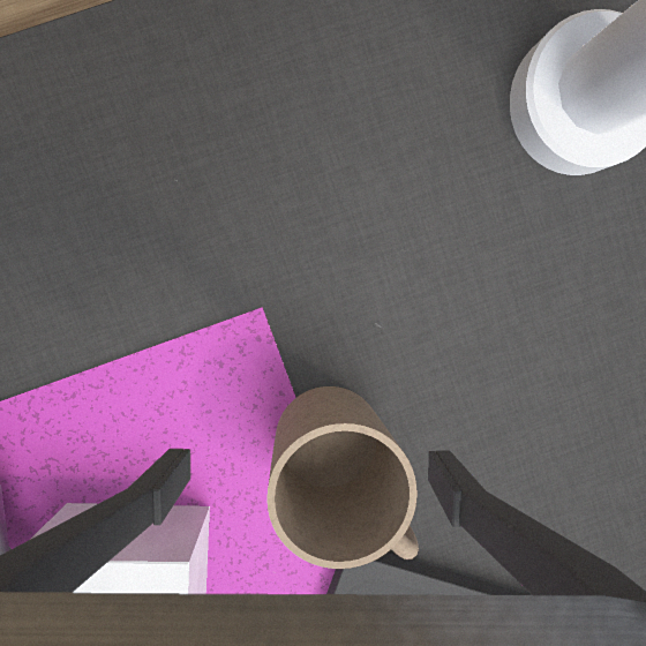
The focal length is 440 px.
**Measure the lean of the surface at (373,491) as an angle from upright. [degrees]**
1

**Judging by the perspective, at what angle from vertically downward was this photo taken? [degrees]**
6

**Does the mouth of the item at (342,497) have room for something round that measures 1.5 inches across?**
Yes

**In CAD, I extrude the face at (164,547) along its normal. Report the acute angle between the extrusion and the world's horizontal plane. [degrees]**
0

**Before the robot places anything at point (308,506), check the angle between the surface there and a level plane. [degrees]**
89

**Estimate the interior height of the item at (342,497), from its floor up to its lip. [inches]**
3.0

